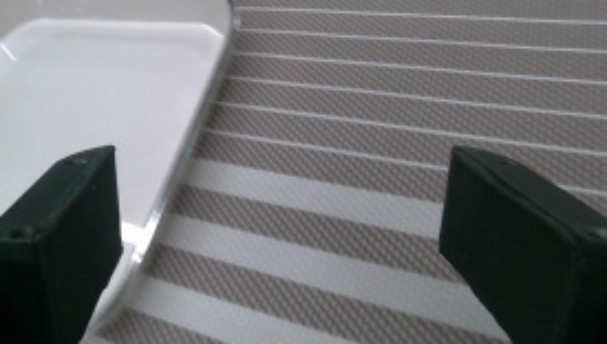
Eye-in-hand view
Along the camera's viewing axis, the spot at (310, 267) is 14.6 centimetres out.
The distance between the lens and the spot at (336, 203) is 15.4 centimetres.
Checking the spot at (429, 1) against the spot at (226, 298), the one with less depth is the spot at (226, 298).
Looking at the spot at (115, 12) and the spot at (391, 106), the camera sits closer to the spot at (391, 106).
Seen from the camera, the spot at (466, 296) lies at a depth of 13.5 centimetres.
